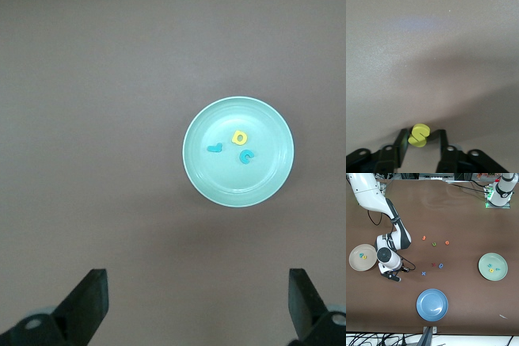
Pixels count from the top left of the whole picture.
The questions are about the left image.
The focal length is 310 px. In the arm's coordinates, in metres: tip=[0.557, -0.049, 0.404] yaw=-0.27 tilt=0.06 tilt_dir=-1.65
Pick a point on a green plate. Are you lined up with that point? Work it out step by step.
Green plate: at (200, 175)
Going straight down, the gripper lands at: (210, 160)
Offset right in the image ≈ -0.018 m
Offset up in the image ≈ -0.027 m
Image right, in the arm's axes = (cos(yaw), sin(yaw)) = (cos(-0.27), sin(-0.27)) = (0.964, -0.267)
Image up, in the arm's axes = (-sin(yaw), cos(yaw)) = (0.267, 0.964)
Move = offset right × image right + offset up × image up = -0.018 × (0.964, -0.267) + (-0.027) × (0.267, 0.964) = (-0.025, -0.021) m
Target = tip + move = (0.557, -0.049) + (-0.025, -0.021) = (0.532, -0.070) m
Length of the move = √((-0.025)² + (-0.021)²) = 0.033 m
Lined up (within 0.02 m)? 0.033 ≥ 0.02, so no
